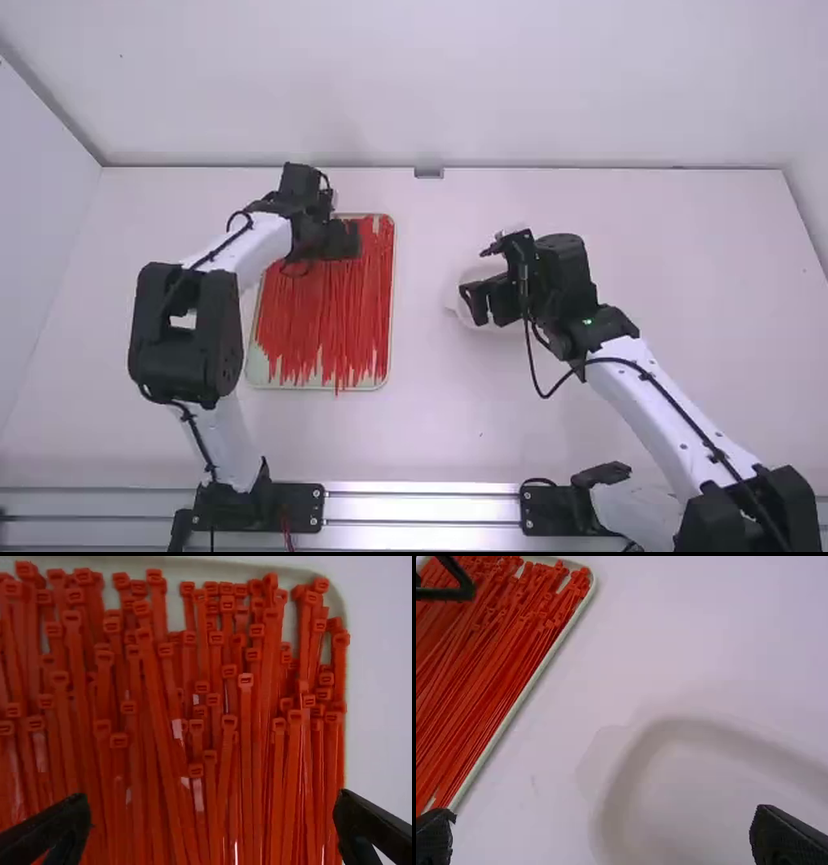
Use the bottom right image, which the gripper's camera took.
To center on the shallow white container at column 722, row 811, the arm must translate right.
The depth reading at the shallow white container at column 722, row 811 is 25 cm.
